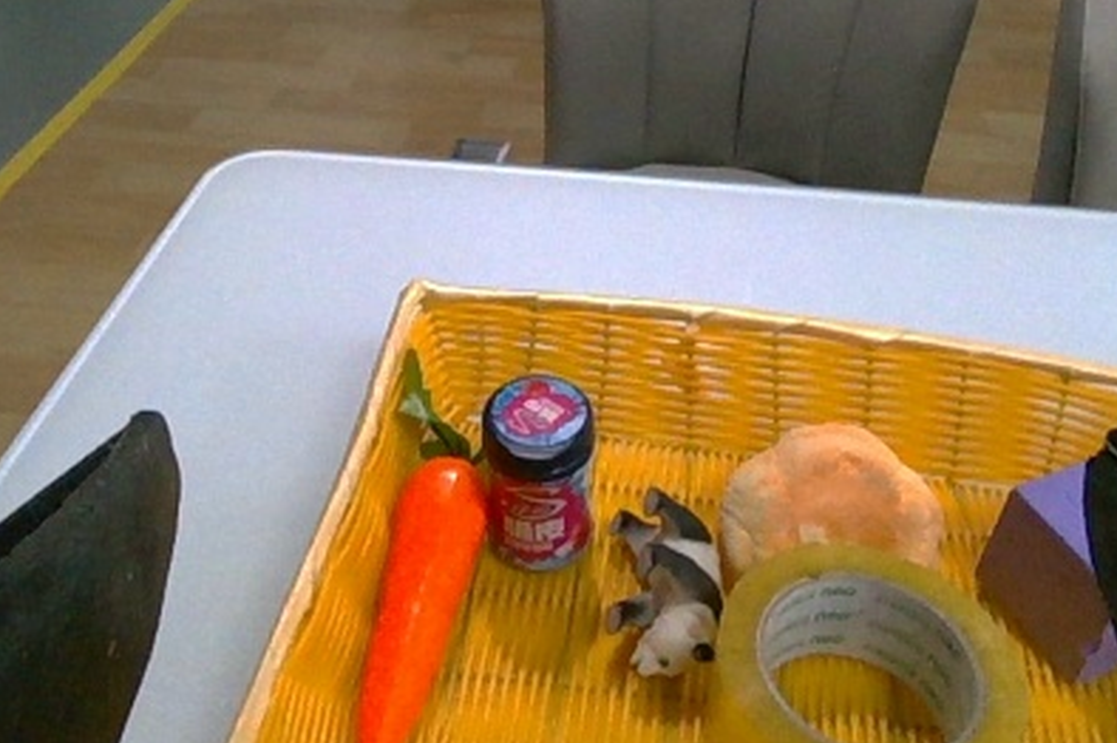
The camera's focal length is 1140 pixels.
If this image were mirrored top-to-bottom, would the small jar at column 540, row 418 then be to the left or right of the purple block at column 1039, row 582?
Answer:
Left.
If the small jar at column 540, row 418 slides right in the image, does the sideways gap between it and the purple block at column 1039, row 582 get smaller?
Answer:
Yes.
